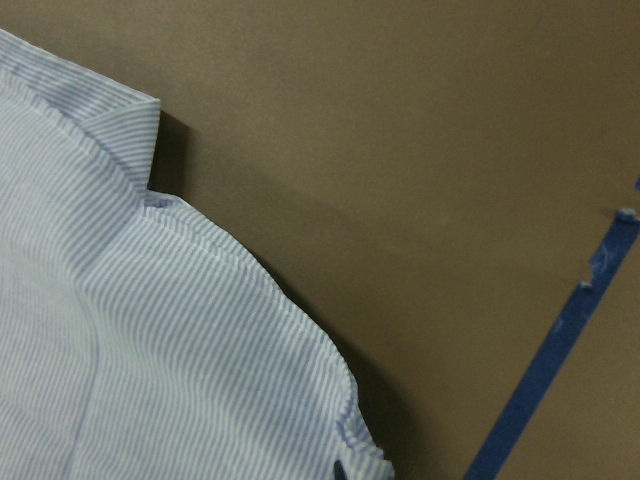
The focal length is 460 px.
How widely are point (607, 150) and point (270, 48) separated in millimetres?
139

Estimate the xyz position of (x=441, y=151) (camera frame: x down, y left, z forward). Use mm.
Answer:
(-34, -47, 182)

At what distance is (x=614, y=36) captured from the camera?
172 millimetres

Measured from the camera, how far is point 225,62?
0.200 m

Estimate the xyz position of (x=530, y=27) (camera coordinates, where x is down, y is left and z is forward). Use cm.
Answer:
(-8.1, -8.1, 17.8)

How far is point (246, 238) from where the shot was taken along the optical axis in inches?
7.67

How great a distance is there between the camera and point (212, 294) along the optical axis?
0.172 metres

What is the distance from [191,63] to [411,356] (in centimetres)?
15.5

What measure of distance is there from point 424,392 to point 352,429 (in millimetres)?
41

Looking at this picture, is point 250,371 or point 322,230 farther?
point 322,230

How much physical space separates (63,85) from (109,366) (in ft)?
0.396

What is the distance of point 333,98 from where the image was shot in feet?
0.625

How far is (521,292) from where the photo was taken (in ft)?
0.574

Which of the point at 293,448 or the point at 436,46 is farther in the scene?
the point at 436,46

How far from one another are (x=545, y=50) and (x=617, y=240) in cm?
7.7

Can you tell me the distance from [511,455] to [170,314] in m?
0.138

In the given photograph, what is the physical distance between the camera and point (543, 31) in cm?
17.7

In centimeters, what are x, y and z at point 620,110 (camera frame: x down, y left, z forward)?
(-4.7, -11.1, 17.1)

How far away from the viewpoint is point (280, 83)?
0.195m

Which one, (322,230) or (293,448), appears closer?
(293,448)

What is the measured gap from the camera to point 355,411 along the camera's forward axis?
155mm
